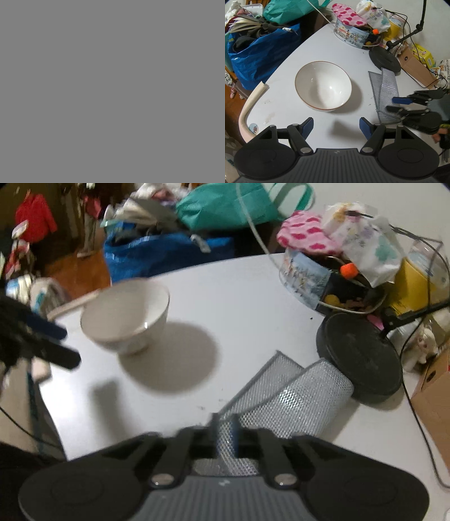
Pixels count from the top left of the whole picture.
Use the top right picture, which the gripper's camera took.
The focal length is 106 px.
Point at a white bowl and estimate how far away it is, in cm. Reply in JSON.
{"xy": [323, 87], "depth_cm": 25.0}
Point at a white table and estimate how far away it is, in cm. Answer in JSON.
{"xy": [284, 79], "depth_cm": 24.9}
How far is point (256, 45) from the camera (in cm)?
25.8
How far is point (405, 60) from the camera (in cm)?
43.3
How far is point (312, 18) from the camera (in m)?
0.46
